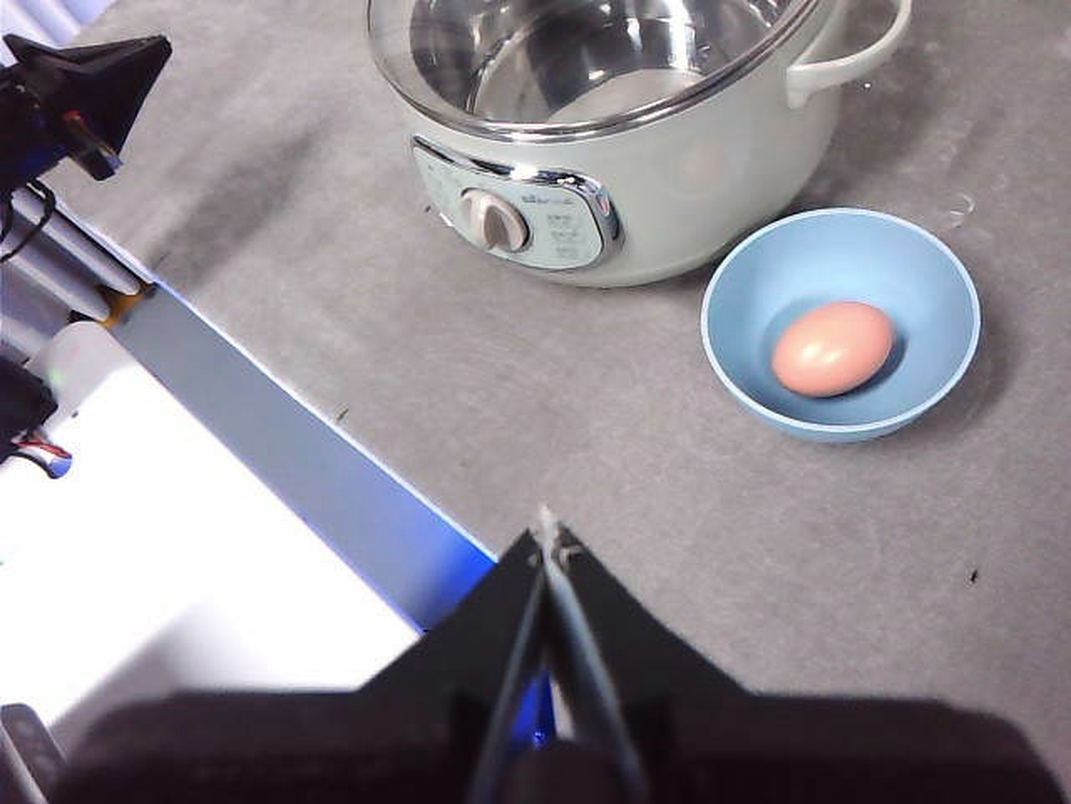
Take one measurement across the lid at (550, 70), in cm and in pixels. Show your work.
True span ~ 17.9 cm
Edges: (382, 70), (747, 70)
Span in pixels = 747 - 382 = 365 px
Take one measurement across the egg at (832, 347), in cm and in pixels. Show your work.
True span ~ 4.2 cm
Edges: (813, 309), (852, 387)
Span in pixels = sqrt((852 - 813)**2 + (387 - 309)**2) = 87 px
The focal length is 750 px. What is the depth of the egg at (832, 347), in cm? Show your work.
Distance = focal length * true span / span in pixels = 750 * 4.2 / 87 = 36.2 cm
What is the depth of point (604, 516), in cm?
39.1
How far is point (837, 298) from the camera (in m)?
0.396
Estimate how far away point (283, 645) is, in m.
0.408
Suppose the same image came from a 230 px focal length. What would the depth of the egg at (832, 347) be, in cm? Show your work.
Distance = focal length * true span / span in pixels = 230 * 4.2 / 87 = 11.1 cm
